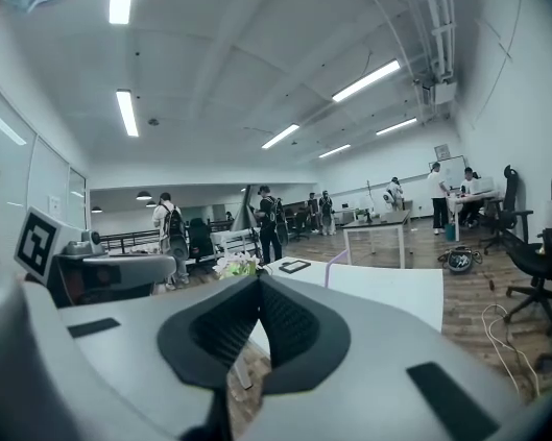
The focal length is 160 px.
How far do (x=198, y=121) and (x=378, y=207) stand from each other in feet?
20.45

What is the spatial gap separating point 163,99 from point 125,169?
198.8cm

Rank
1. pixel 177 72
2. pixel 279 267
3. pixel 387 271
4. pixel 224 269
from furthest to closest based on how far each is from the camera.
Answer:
1. pixel 177 72
2. pixel 279 267
3. pixel 387 271
4. pixel 224 269

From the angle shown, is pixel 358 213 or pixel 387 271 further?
pixel 358 213

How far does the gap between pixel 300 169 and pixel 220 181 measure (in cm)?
340.1

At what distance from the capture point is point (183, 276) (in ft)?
8.44

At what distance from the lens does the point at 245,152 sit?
4.93m

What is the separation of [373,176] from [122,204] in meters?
9.14

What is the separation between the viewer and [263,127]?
13.534 ft

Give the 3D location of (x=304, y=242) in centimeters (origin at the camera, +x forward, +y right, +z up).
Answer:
(489.4, 87.4, -68.5)

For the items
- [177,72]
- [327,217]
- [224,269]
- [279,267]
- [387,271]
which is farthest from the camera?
[327,217]

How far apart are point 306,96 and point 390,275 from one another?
394.2 cm

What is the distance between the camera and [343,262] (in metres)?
2.76

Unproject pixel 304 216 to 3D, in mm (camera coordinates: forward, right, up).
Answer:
(4887, 878, 124)

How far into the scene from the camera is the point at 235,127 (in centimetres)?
386.8

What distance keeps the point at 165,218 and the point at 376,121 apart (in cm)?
606.6

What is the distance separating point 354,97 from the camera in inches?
115.65

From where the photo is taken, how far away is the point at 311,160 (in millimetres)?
6444

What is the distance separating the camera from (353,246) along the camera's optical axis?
358.1 centimetres

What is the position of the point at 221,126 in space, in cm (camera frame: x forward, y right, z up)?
(367.8, -146.8, 255.0)

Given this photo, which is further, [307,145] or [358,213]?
[307,145]

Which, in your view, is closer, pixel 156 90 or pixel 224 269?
pixel 224 269

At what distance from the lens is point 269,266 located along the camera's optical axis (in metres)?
1.00
